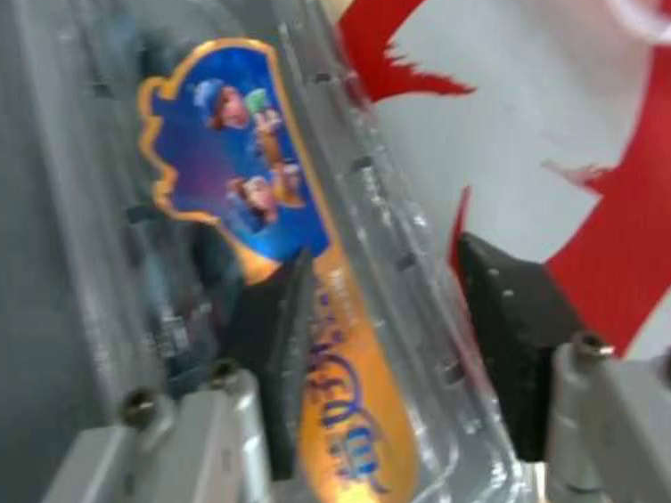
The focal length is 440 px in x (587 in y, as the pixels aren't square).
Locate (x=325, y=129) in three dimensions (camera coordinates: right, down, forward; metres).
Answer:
(-0.005, -0.057, 0.270)

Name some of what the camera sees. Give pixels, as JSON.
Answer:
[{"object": "lid", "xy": [289, 223]}]

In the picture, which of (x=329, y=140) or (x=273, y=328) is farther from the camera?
(x=329, y=140)

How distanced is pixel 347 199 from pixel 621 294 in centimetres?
15.3

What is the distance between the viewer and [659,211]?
21.2 centimetres

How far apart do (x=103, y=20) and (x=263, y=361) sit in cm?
14.7

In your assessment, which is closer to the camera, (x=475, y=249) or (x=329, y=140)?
(x=475, y=249)

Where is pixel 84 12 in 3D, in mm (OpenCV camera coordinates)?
(-98, -70, 170)

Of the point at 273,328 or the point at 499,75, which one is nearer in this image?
the point at 273,328

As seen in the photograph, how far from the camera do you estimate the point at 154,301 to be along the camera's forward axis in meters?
0.138

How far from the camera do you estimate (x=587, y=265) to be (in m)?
0.234

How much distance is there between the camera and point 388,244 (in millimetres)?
262

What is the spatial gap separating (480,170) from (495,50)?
0.057 m

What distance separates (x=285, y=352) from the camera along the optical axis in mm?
91

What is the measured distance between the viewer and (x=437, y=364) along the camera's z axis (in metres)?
0.241

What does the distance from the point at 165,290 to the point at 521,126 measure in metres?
0.212

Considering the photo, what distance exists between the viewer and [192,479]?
0.063 meters

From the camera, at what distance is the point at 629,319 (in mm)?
222
